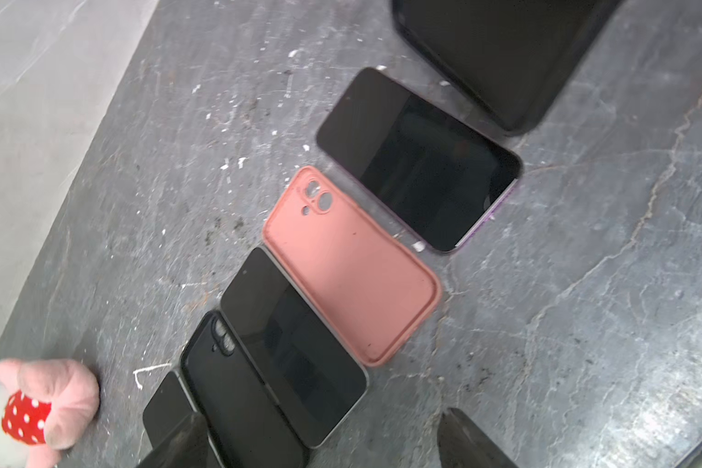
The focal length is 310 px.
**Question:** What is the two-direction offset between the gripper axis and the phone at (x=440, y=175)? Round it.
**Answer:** Right 8 cm / up 4 cm.

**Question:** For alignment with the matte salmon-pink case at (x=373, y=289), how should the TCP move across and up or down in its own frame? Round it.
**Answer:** Right 4 cm / down 3 cm.

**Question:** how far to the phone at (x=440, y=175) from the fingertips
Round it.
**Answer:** Around 18 cm.

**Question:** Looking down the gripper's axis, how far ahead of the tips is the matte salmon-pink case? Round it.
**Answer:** Around 13 cm.

